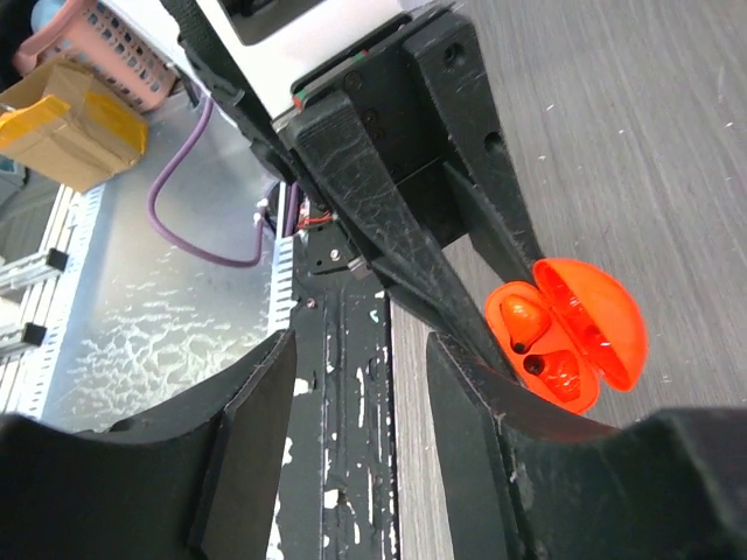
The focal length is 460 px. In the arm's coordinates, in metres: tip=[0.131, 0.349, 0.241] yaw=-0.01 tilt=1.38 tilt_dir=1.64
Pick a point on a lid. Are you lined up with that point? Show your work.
Lid: pixel (602, 317)
Spot straight below the gripper: (484, 443)
Error right in the picture ~ 0.073 m
Error up in the picture ~ 0.000 m
Picture right, in the arm's axes = (cos(yaw), sin(yaw)) = (cos(-0.01), sin(-0.01)) = (1.000, -0.010)
Picture up, in the arm's axes = (-sin(yaw), cos(yaw)) = (0.010, 1.000)
Move = error right * picture right + error up * picture up = 0.073 * (1.000, -0.010) + 0.000 * (0.010, 1.000) = (0.073, -0.001) m
Target = tip + move = (0.131, 0.349) + (0.073, -0.001) = (0.204, 0.348) m
Distance to move = sqrt(0.073**2 + (-0.001)**2) = 0.073 m
Lined up (within 0.02 m)? 0.073 >= 0.02, so no
